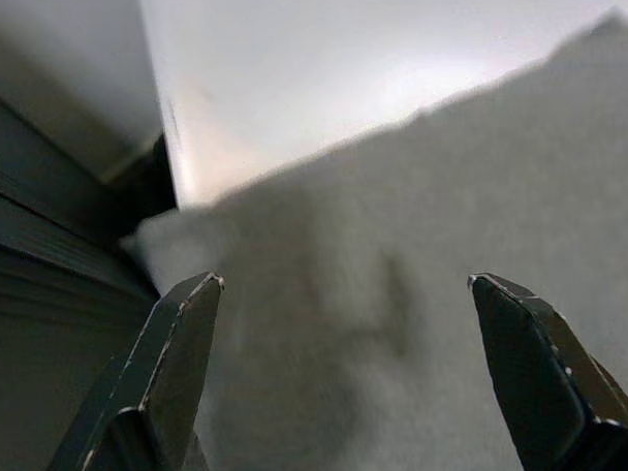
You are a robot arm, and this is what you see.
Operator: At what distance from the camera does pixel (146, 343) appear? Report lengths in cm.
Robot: 7.6 cm
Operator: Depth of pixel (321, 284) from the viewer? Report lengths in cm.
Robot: 20.0 cm
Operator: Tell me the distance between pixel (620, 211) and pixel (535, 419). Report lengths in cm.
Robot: 15.5 cm
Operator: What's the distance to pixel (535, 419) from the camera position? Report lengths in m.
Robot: 0.080 m
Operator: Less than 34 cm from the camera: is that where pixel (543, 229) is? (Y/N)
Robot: Y
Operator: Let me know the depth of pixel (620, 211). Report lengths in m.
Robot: 0.191 m
